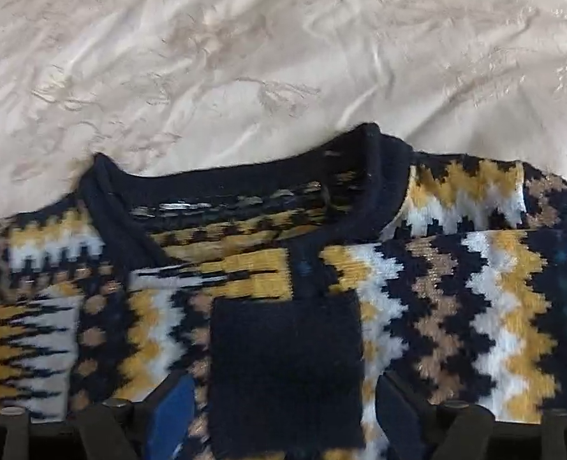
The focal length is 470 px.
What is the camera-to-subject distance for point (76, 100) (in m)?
0.382

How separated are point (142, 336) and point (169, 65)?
0.769ft

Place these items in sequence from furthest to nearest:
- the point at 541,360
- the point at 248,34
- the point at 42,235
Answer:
the point at 248,34
the point at 42,235
the point at 541,360

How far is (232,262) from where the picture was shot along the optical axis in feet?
0.740

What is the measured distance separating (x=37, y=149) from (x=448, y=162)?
12.55 inches

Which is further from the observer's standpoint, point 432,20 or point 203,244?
point 432,20

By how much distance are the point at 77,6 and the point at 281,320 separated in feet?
1.718

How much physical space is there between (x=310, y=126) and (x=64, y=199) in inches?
6.77

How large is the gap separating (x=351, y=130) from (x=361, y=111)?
19 millimetres

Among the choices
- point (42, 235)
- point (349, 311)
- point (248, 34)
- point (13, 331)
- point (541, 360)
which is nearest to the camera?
point (541, 360)

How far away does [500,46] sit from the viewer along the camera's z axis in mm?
262

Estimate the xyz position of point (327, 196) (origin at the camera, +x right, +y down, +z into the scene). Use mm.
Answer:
(22, -17, 241)

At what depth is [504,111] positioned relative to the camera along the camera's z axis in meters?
0.236

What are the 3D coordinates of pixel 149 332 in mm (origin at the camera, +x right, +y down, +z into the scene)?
(-65, 49, 220)

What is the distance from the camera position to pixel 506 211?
0.201 meters

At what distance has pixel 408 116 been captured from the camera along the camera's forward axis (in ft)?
0.839

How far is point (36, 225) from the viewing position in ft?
0.962

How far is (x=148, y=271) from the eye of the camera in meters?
0.243

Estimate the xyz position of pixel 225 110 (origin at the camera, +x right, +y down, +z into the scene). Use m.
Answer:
(-0.038, -0.079, 0.307)

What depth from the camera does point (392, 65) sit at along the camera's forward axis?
28.1cm

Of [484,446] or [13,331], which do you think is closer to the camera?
[484,446]

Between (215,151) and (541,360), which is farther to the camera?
(215,151)

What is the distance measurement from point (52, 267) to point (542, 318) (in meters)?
0.271
